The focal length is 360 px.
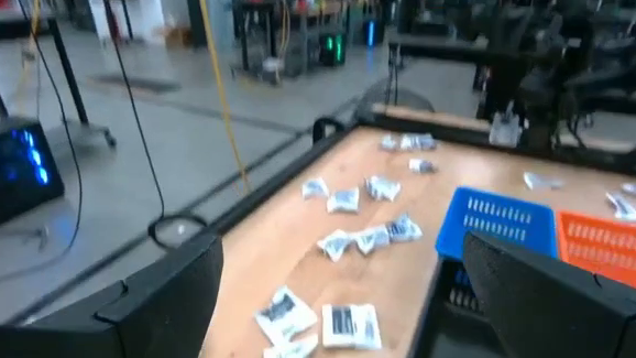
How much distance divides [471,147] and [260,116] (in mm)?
2188

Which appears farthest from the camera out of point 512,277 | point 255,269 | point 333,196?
point 333,196

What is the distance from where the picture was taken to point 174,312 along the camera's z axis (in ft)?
0.25

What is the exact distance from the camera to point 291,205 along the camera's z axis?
0.53 m

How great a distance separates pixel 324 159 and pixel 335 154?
0.03 m

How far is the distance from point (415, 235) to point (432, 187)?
13.9cm

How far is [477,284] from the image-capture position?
99 millimetres

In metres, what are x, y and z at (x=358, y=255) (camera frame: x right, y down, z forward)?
(0.049, 0.092, 0.434)

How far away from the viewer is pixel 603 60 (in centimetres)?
68.2

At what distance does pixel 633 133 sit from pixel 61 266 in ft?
6.12

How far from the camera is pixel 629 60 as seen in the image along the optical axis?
0.70 m

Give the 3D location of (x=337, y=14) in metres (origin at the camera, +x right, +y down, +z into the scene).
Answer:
(0.203, -1.739, 3.787)

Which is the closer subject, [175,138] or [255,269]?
[255,269]

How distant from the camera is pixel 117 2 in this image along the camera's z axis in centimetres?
424.0

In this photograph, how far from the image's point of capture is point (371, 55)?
4321 millimetres

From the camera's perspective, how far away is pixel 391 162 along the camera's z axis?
66.0 centimetres

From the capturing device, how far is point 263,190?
1.774 ft

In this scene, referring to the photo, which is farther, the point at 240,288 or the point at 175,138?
the point at 175,138

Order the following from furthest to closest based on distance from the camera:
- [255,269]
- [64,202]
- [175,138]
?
[175,138]
[64,202]
[255,269]

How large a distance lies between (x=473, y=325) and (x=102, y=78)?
431.5cm

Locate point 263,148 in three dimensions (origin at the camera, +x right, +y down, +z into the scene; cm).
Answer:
(-34.6, -19.5, 225.7)

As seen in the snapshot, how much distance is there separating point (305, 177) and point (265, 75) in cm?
310.4

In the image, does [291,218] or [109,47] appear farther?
[109,47]
